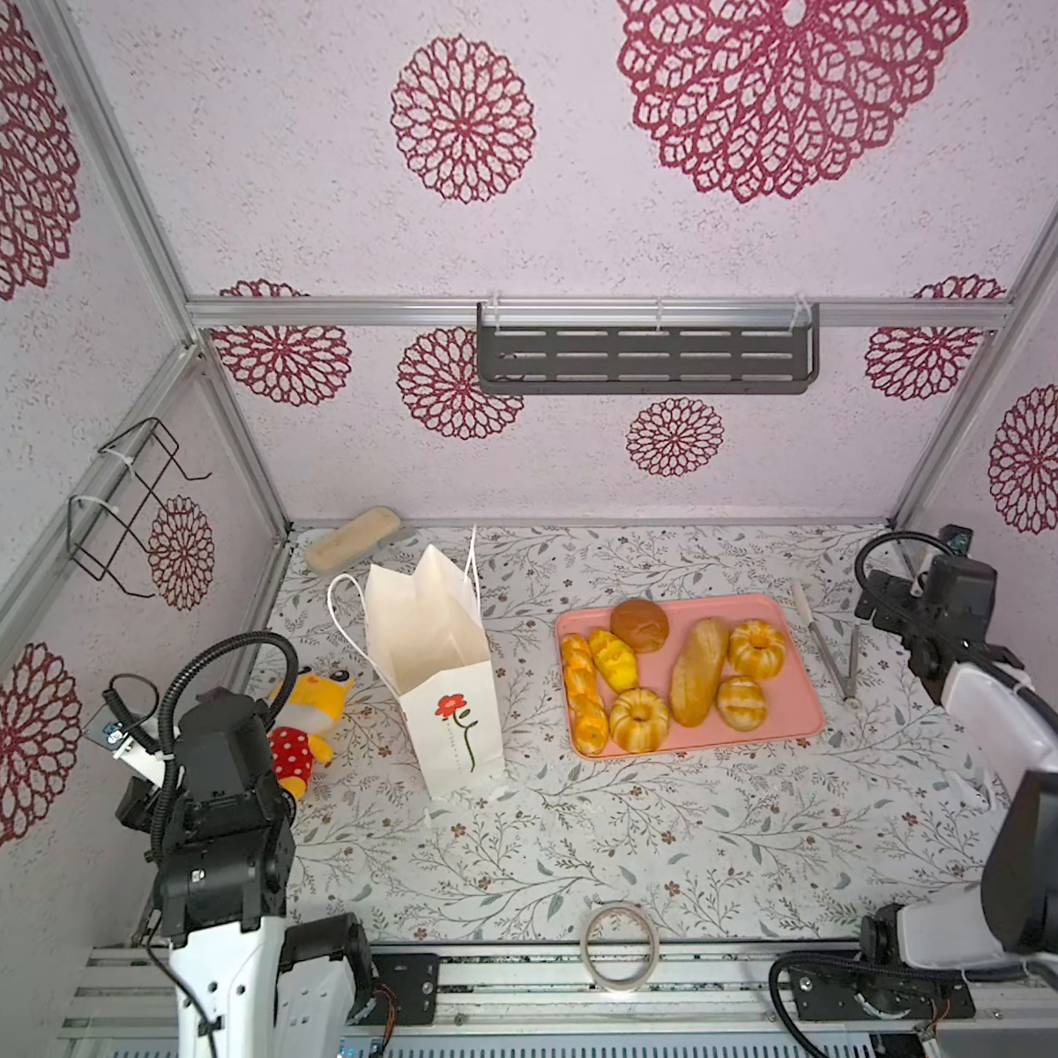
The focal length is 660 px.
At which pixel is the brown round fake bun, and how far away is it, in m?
(637, 621), 1.045 m
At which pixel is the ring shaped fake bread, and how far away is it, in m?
(756, 649), 1.016 m
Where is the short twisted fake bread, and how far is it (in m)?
(616, 659), 1.006 m
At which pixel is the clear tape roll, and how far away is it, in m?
(652, 930), 0.778 m
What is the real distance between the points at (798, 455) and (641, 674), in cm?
50.3
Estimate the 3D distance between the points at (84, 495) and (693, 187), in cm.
82.6
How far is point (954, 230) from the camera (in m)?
0.885
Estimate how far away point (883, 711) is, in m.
0.990
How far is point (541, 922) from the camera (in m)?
0.808
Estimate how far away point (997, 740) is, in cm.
54.6
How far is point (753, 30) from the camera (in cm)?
71.6
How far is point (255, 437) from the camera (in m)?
1.125
